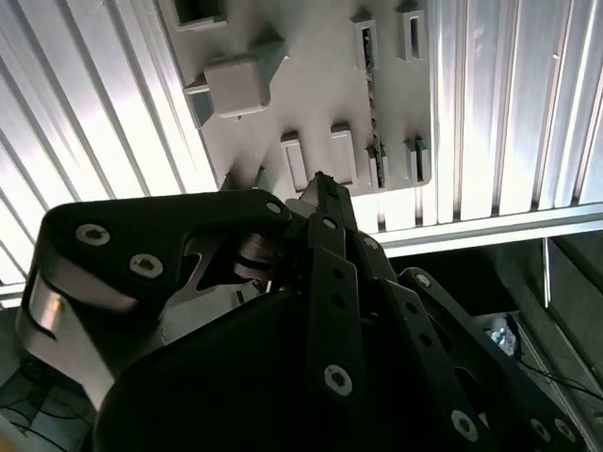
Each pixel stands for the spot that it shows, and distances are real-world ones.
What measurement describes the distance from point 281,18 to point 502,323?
3.520 feet

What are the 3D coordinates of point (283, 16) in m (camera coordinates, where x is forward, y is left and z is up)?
(0.295, 0.014, 0.165)

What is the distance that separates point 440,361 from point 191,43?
0.313 m

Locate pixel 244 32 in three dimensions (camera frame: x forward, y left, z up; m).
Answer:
(0.302, 0.046, 0.155)

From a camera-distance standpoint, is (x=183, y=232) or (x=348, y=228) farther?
(x=348, y=228)

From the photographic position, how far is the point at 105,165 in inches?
14.74

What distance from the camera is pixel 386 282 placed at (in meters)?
0.105

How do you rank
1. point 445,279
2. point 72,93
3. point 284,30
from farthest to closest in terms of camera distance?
point 445,279 > point 72,93 > point 284,30

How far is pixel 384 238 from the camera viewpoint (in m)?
0.411

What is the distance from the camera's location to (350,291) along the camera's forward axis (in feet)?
0.301

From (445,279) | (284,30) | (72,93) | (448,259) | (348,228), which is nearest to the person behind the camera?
(348,228)

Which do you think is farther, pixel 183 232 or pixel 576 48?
pixel 576 48

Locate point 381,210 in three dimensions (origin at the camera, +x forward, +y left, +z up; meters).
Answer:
(0.395, -0.085, 0.013)

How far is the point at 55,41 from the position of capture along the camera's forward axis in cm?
31.5

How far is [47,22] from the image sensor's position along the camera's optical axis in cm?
30.7

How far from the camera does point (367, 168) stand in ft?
1.177

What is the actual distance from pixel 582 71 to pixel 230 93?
12.05 inches

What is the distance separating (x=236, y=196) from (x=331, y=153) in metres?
0.252

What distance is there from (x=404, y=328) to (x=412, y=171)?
0.888ft

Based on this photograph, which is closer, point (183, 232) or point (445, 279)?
point (183, 232)

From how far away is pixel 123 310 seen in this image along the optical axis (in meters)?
0.071

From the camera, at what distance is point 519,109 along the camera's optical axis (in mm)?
332

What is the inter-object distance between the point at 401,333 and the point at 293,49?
0.280 metres
